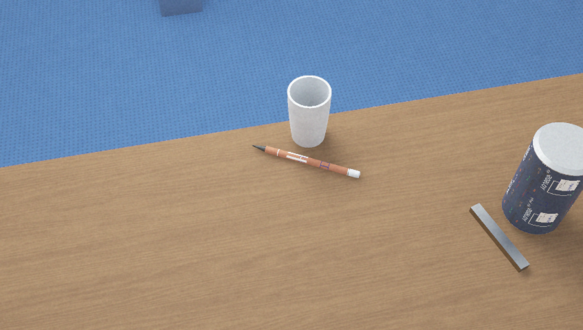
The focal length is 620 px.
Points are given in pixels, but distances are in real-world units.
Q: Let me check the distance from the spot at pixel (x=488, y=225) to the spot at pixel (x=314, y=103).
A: approx. 24.7 centimeters
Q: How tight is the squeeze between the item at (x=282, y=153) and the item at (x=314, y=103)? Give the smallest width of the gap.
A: approx. 1.6 centimeters
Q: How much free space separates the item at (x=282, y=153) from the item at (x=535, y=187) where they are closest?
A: approx. 16.4 centimeters
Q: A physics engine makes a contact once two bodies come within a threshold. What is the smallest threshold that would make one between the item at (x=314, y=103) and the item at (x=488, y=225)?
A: approx. 19.1 centimeters
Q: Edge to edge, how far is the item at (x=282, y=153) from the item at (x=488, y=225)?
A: approx. 13.0 centimeters
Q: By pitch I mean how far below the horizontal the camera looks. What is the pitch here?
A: approx. 54°
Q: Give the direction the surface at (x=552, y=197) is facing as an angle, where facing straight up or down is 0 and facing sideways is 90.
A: approx. 90°
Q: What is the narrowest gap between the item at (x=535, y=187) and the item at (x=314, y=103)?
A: approx. 21.6 centimeters
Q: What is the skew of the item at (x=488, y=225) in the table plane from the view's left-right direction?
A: approx. 63°
